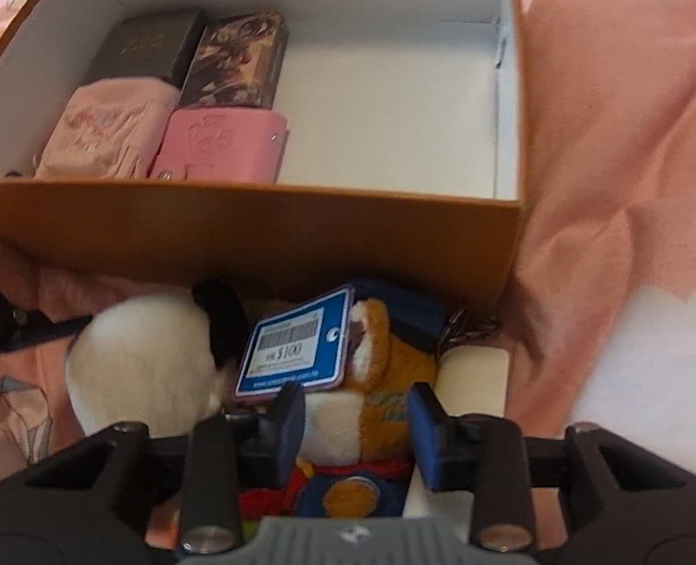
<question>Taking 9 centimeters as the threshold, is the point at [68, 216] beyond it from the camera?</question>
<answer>yes</answer>
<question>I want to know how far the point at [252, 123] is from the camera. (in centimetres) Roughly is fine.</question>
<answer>about 28 centimeters</answer>
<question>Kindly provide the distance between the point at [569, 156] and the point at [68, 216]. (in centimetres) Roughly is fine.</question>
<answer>about 23 centimeters</answer>
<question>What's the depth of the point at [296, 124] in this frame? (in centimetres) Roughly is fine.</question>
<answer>about 29 centimeters</answer>
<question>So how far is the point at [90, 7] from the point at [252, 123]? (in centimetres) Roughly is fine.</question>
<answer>about 17 centimeters</answer>
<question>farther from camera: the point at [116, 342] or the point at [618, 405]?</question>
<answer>the point at [116, 342]</answer>
